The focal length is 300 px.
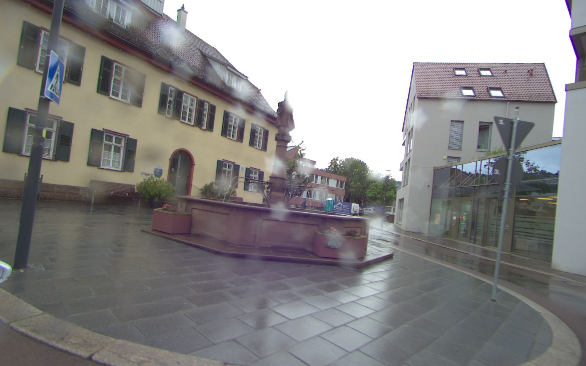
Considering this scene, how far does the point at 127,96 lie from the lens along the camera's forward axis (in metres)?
14.2

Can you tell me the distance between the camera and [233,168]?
20230 mm

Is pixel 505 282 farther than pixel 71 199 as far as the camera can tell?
No

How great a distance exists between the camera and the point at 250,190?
21.9m

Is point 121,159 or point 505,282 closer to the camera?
point 505,282

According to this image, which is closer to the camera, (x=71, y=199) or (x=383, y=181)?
(x=71, y=199)

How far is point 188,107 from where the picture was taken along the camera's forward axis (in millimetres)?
16950

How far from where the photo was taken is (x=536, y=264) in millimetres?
12822

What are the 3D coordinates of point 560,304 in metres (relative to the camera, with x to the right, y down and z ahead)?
(10.36, 4.23, 11.71)

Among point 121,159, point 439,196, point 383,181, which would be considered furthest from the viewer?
point 383,181

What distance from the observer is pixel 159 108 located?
15406mm

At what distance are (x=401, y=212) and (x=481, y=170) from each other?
14379mm

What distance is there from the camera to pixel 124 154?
1413 cm

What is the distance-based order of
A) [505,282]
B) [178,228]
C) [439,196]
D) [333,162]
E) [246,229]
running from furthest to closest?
[333,162], [439,196], [505,282], [178,228], [246,229]

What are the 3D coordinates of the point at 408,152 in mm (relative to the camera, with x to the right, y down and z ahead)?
(11449, -3729, 30190)

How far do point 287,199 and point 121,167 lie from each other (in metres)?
8.73

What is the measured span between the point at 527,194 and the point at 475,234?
14.4 feet

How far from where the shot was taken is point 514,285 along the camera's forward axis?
8041mm

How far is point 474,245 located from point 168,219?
57.9 ft

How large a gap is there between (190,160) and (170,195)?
369 cm

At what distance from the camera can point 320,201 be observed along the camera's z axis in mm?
63687

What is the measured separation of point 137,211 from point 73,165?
10.9 feet

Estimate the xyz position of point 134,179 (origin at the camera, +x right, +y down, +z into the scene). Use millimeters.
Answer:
(-7720, -556, 14514)
